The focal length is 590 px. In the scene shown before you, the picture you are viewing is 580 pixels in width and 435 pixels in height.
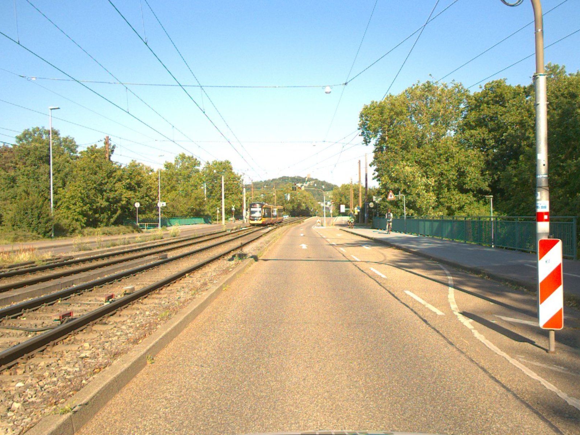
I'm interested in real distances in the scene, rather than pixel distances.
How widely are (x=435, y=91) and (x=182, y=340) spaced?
67.9 m

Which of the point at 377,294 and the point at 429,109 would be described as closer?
the point at 377,294

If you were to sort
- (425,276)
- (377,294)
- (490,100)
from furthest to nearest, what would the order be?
(490,100)
(425,276)
(377,294)

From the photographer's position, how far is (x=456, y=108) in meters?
71.2

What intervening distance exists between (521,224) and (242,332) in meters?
17.4

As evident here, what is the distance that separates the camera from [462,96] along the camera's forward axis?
6971 centimetres

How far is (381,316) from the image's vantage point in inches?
365

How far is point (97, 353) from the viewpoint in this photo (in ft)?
21.9

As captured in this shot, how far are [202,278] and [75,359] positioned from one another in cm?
863

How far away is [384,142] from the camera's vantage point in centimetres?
7412

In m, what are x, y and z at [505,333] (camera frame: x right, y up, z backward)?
(2.76, -1.42, -7.39)

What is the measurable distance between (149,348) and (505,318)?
18.0 ft

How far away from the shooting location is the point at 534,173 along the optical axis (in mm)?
25577

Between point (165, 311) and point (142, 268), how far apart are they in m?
7.99

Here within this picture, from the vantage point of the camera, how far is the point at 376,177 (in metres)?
69.6

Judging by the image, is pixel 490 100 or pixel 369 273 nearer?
pixel 369 273

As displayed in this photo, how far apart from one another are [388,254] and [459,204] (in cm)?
4312

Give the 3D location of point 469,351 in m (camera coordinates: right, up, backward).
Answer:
(2.11, -1.50, -6.77)

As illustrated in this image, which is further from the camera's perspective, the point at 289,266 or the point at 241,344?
the point at 289,266

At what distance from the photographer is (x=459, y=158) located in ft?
212

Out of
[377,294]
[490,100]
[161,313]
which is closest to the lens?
[161,313]

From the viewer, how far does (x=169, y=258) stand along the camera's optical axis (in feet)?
77.5

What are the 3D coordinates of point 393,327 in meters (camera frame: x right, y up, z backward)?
(1.48, -1.50, -8.27)
